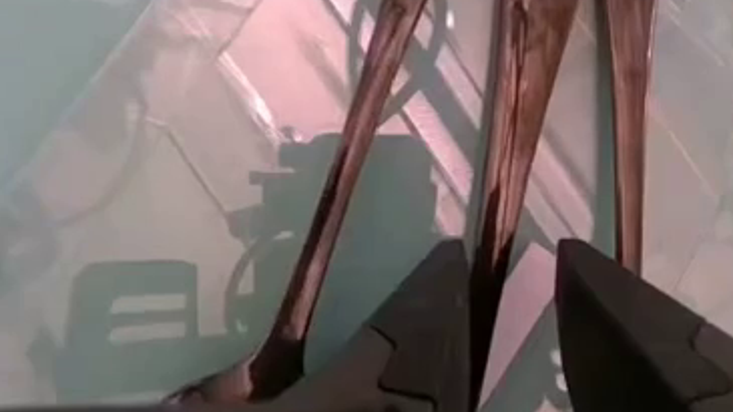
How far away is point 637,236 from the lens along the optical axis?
124 millimetres

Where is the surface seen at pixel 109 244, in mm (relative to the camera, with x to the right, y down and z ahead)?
(-46, 7, 123)

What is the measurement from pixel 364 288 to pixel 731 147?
0.082 metres

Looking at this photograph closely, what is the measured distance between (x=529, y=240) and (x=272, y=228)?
0.164ft

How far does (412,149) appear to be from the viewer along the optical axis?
0.412 feet

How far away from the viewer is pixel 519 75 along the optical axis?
0.121 meters

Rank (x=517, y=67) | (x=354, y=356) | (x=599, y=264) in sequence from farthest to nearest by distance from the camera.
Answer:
(x=517, y=67) → (x=599, y=264) → (x=354, y=356)

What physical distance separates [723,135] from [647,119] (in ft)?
0.057

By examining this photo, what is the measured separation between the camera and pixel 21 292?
123mm

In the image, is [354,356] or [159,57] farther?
[159,57]

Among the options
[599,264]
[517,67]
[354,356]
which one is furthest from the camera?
[517,67]

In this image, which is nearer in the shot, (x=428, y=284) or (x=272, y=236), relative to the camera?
(x=428, y=284)

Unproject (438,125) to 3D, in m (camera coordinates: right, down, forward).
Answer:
(0.014, -0.016, 0.126)

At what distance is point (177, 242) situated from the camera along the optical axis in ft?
0.407

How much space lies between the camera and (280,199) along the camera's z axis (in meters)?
0.125

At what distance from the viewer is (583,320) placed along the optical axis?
86mm

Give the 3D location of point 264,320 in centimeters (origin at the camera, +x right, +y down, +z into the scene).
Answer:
(-1.9, 2.1, 12.4)

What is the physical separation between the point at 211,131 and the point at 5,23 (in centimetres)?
4.2

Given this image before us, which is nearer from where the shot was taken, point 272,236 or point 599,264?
point 599,264

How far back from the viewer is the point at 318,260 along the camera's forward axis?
12.4 cm

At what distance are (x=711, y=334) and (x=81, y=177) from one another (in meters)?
0.107

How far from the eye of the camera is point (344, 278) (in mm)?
125

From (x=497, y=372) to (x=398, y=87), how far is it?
59 millimetres
